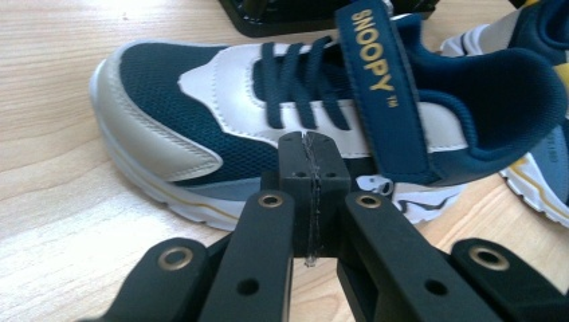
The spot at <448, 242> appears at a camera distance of 20.5 cm.
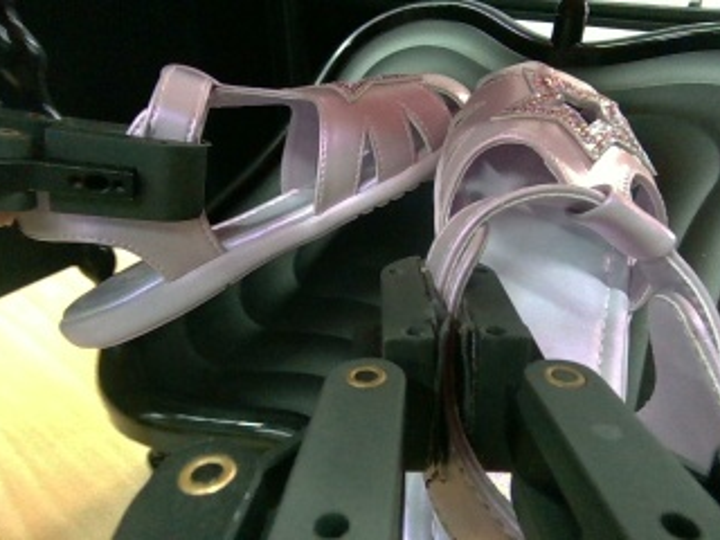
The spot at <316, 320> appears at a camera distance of 22.1 cm.
